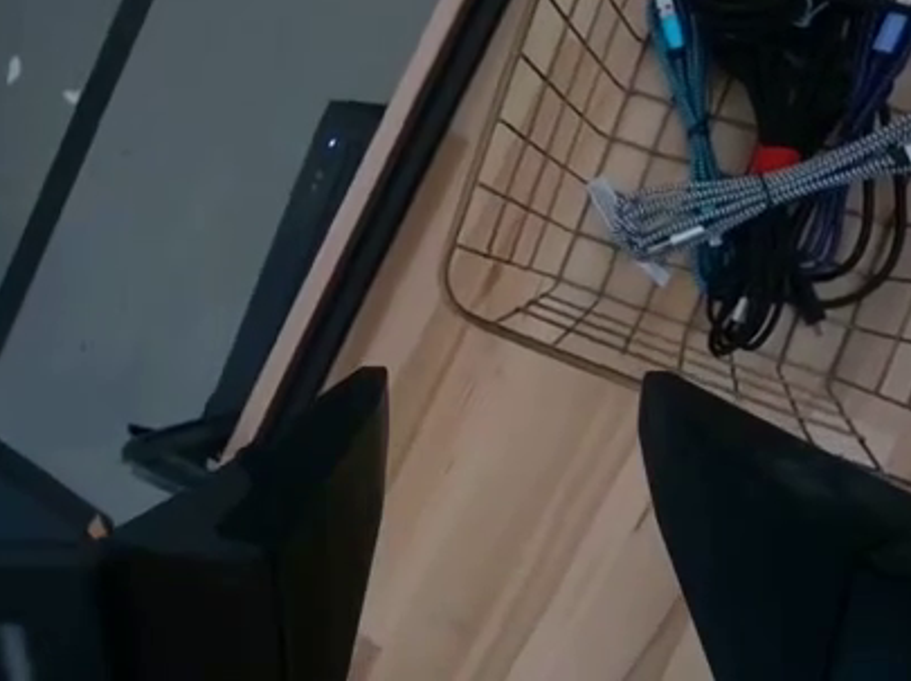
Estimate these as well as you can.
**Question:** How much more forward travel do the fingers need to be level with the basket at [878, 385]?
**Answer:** 23.4 cm.

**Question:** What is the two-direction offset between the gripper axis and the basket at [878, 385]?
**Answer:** Right 20.2 cm, down 12.0 cm.

